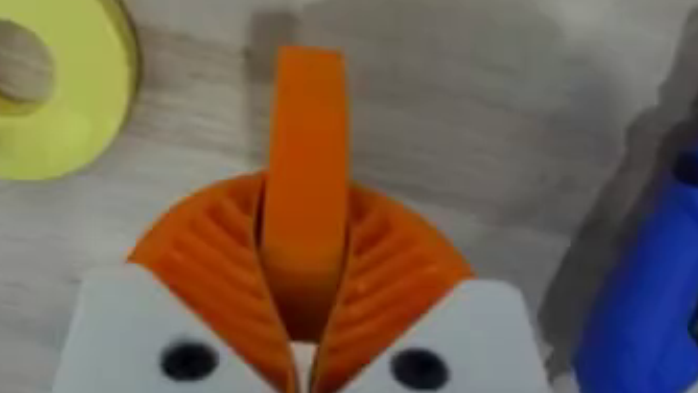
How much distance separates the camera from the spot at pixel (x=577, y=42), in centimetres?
Around 28.2 centimetres.
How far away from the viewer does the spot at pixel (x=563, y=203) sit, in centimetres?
It's roughly 31.8 centimetres from the lens.
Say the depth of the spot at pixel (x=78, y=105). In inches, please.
It's roughly 10.5 inches from the lens.
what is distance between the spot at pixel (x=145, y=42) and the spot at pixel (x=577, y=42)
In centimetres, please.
Best guess: 15.7 centimetres.
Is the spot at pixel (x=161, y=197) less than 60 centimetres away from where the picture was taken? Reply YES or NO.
YES
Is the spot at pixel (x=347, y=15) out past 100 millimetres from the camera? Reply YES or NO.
YES
